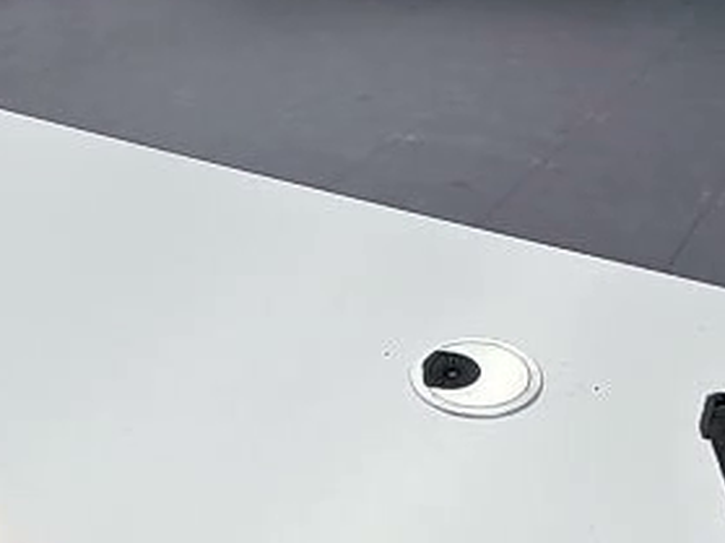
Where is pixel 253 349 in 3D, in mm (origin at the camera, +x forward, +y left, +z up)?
(376, 52, -38)

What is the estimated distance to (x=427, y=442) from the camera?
1.035ft

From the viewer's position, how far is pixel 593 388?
343 mm

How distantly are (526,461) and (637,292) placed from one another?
142 mm

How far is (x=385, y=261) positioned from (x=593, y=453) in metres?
0.175

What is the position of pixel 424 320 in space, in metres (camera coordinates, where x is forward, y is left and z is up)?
(0.394, -0.031, -0.025)

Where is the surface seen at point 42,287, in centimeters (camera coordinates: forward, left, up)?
(43.5, 17.9, -0.9)

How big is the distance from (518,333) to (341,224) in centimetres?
15.0

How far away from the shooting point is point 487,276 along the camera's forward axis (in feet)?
1.403

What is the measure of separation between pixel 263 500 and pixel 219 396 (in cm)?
7.0

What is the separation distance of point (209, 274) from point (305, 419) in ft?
0.460

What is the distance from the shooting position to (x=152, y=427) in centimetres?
32.7

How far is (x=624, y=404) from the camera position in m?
0.334

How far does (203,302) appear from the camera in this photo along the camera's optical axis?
415mm

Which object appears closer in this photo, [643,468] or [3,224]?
[643,468]

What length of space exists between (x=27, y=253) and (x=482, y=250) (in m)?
0.270

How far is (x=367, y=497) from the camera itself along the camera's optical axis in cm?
29.0

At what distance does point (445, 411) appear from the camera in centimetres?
33.2

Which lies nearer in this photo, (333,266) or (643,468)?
(643,468)

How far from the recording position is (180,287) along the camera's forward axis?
43.0 centimetres
